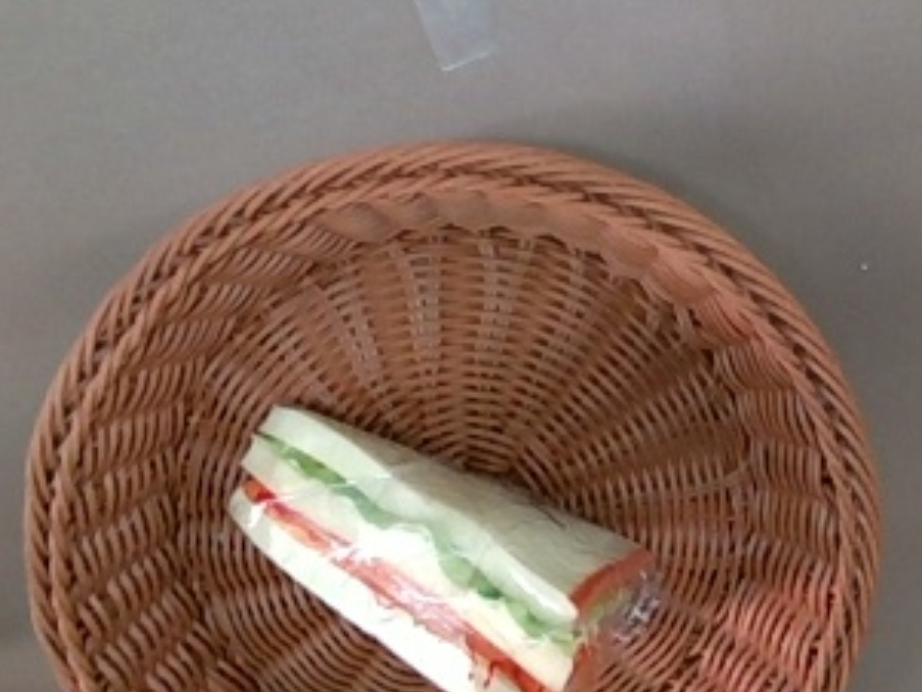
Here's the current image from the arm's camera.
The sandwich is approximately 6cm in width.
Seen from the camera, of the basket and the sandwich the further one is the basket.
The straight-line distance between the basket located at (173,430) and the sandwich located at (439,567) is 13cm.
